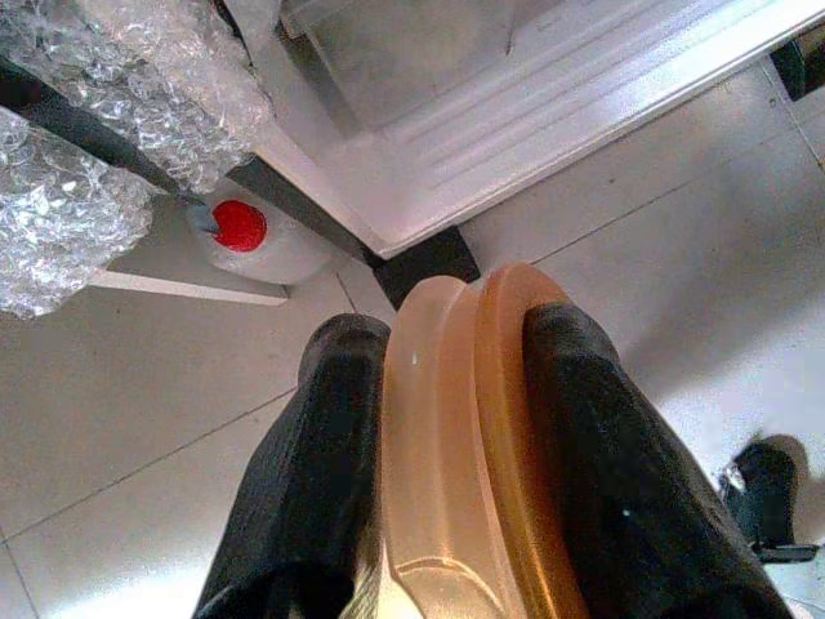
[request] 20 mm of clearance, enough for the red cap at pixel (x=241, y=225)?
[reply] no
